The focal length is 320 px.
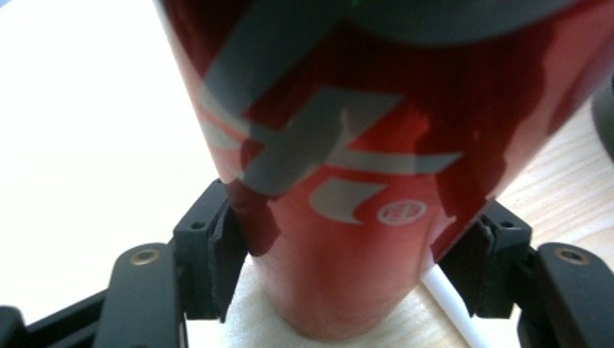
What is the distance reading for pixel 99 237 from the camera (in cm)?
13.6

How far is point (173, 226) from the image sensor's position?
140 mm

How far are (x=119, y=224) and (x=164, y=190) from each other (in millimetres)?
24

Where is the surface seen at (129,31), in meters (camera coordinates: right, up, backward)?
(-0.128, 0.103, -0.225)

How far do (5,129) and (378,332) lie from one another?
21.3cm

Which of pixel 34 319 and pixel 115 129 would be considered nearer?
pixel 34 319

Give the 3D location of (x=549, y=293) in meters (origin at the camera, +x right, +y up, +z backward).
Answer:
(0.045, -0.022, -0.057)

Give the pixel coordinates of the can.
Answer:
(341,218)

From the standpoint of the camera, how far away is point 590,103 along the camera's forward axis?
0.20m

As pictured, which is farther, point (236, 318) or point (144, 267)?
point (236, 318)

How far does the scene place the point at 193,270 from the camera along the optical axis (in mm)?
69

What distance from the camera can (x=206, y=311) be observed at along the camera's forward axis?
0.07 metres

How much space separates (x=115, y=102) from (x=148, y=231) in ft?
0.30

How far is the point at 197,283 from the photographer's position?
0.07 m

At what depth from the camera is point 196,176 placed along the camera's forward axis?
15.6cm

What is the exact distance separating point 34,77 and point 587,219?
319mm

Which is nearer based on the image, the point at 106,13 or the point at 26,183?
the point at 26,183

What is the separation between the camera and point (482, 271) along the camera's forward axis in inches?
2.88
